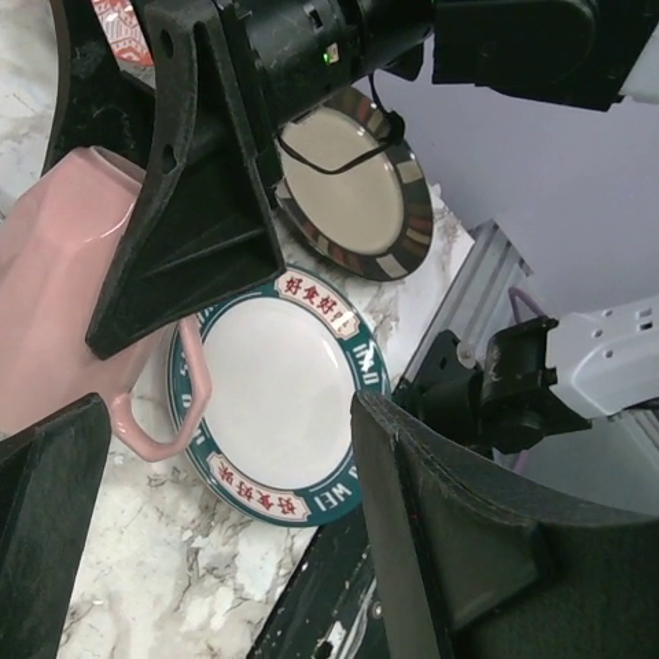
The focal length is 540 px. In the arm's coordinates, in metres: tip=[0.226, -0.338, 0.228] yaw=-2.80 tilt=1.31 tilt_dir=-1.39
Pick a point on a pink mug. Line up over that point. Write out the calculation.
Pink mug: pixel (13, 360)
Spot straight below the gripper: (48, 486)
Error right in the picture ≈ -0.047 m
Error up in the picture ≈ 0.030 m
Picture right, in the arm's axes = (cos(yaw), sin(yaw)) = (cos(-2.80), sin(-2.80)) = (-0.942, -0.335)
Picture up, in the arm's axes = (-sin(yaw), cos(yaw)) = (0.335, -0.942)
Move = error right × picture right + error up × picture up = -0.047 × (-0.942, -0.335) + 0.030 × (0.335, -0.942) = (0.054, -0.013) m
Target = tip + move = (0.226, -0.338) + (0.054, -0.013) = (0.280, -0.351) m
Distance to move = √(0.054² + (-0.013)²) = 0.056 m
Lined up before the move (within 0.02 m)? 0.056 ≥ 0.02, so no
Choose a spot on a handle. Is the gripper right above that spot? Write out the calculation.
Handle: pixel (126, 429)
Spot straight below the gripper: (48, 486)
Error right in the picture ≈ 0.005 m
Error up in the picture ≈ 0.012 m
Picture right, in the arm's axes = (cos(yaw), sin(yaw)) = (cos(-2.80), sin(-2.80)) = (-0.942, -0.335)
Picture up, in the arm's axes = (-sin(yaw), cos(yaw)) = (0.335, -0.942)
Move = error right × picture right + error up × picture up = 0.005 × (-0.942, -0.335) + 0.012 × (0.335, -0.942) = (-0.001, -0.013) m
Target = tip + move = (0.226, -0.338) + (-0.001, -0.013) = (0.225, -0.351) m
Distance to move = √((-0.001)² + (-0.013)²) = 0.013 m
Lined up (within 0.02 m)? 0.013 < 0.02, so yes
